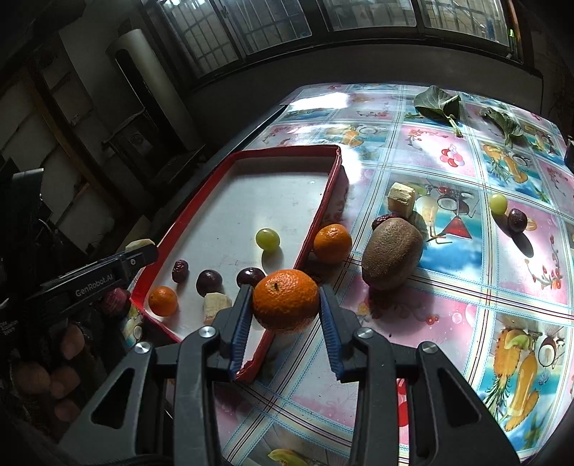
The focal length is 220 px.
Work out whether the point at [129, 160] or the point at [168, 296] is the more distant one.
point at [129, 160]
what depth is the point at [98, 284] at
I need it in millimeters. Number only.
101
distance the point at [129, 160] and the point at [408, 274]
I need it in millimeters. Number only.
1704
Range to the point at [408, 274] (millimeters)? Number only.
151
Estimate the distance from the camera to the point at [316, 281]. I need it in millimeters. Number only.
197
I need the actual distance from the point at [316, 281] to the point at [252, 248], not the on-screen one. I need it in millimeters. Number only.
85
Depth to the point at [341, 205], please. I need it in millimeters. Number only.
244
